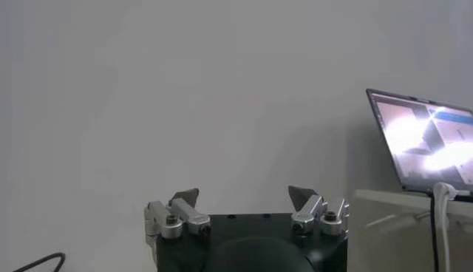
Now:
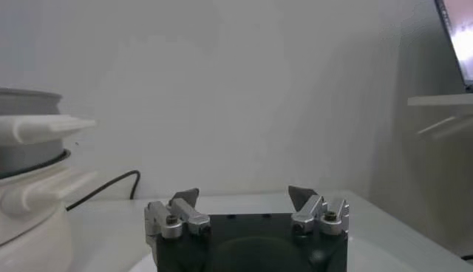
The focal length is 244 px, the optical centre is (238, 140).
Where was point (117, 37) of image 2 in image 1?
[71, 107]
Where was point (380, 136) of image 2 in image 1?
hidden
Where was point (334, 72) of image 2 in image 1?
[287, 158]
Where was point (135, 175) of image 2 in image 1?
[59, 258]
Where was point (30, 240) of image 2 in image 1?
out of view
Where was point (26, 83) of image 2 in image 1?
out of view
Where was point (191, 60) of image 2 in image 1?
[145, 136]
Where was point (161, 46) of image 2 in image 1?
[116, 120]
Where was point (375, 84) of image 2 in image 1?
[326, 172]
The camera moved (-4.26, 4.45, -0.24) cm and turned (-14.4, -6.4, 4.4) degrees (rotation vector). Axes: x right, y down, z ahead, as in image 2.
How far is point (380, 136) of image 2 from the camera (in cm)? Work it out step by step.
In image 1: hidden, so can't triangulate
Estimated depth ≈ 60.0 cm
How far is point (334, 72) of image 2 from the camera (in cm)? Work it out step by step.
In image 1: (287, 158)
Lens distortion: small
With the camera's turn undone = (287, 158) rotated by (14.4, 6.4, -4.4) degrees = (316, 91)
Disparity in y = 91 - 72 = 19 px
Pixels from centre = 91 - 140 = -49 px
Depth = (focal length · move down - pixels from centre · move ahead) / disparity = (244 · 4.45 - (-49) · (-0.24)) / 19 = (1085.8 - 11.76) / 19 = 1074.04 / 19 = 56.5 cm
